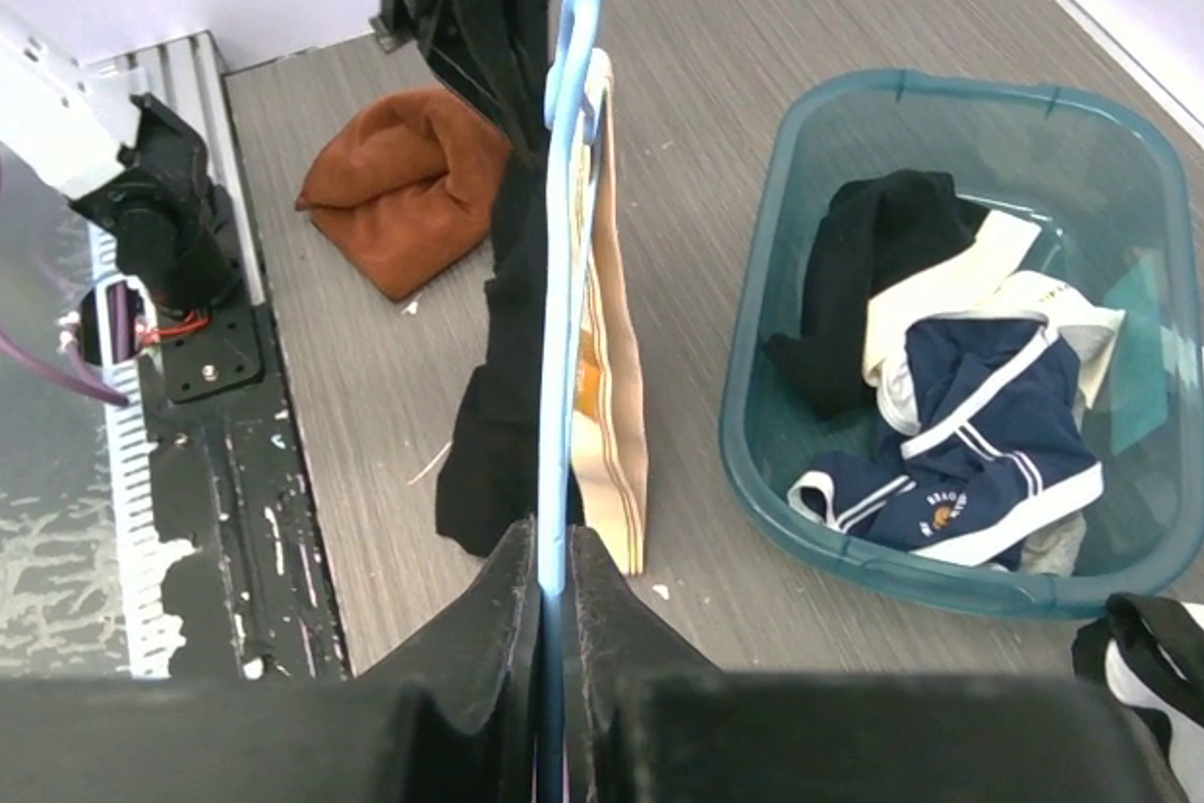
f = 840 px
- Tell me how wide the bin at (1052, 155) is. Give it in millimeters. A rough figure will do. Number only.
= 254
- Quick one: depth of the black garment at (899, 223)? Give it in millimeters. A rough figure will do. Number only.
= 534
